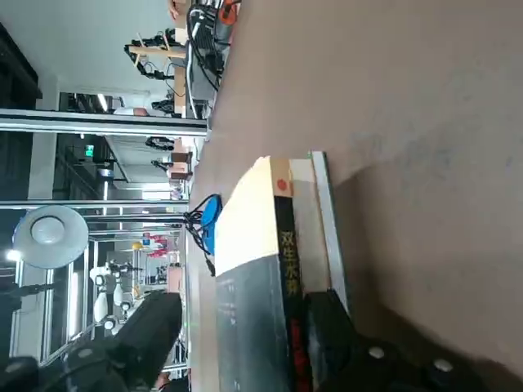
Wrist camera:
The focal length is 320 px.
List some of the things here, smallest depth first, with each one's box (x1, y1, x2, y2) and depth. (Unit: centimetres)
- round white lamp: [13, 206, 88, 269], 55.0 cm
- blue device: [201, 194, 222, 256], 67.4 cm
- green exit sign: [85, 145, 94, 158], 530.6 cm

